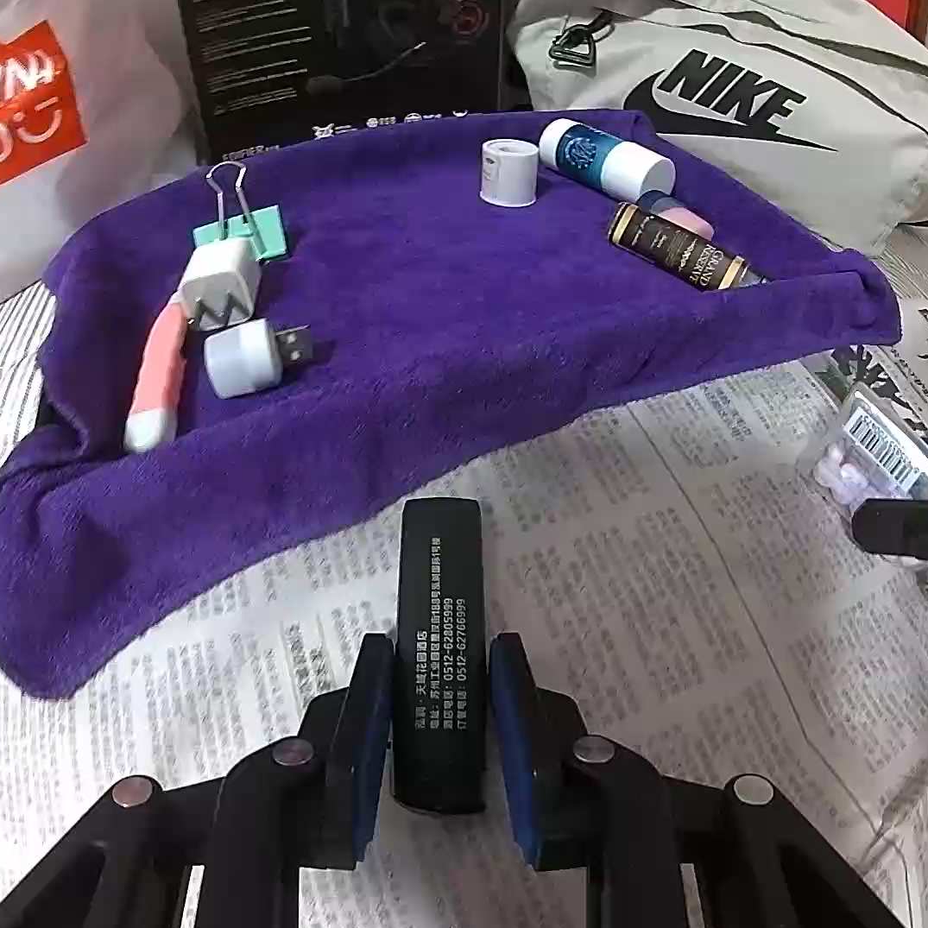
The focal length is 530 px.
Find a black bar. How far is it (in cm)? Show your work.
Location: (438, 642)
Endpoints: (398, 654), (485, 656)
Span in the image = √((485 − 398)² + (656 − 654)²) = 87 px
True span ≈ 2.0 cm
Distance from the camera = focal length × true span ÷ span in the image = 530 × 2.0 ÷ 87 = 12.2 cm
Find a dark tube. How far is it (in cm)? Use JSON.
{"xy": [687, 249], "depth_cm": 19.6}
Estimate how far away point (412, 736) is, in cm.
10.7
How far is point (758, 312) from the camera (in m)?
0.15
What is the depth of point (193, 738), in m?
0.12
